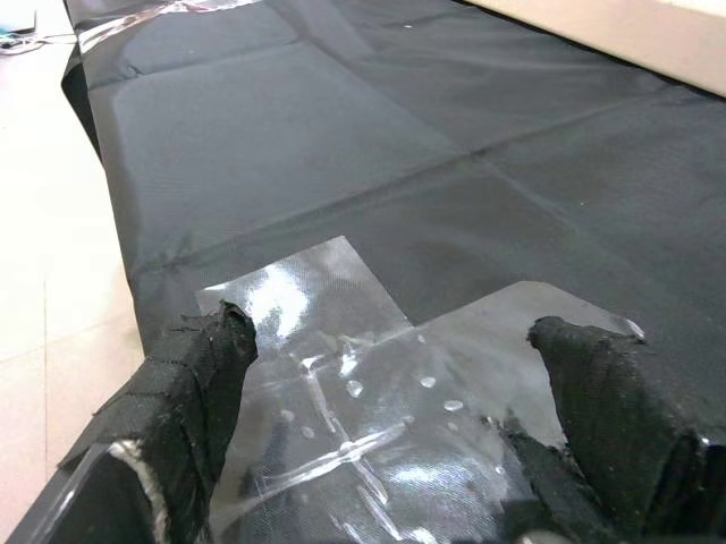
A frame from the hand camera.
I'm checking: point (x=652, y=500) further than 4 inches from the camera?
Nope
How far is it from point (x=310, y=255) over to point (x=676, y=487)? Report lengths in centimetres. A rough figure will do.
~13 centimetres
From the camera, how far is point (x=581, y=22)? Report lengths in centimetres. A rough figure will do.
About 29 centimetres from the camera.
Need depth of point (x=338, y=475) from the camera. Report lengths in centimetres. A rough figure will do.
11 centimetres or so.
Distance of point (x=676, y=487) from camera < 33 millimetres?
Nope
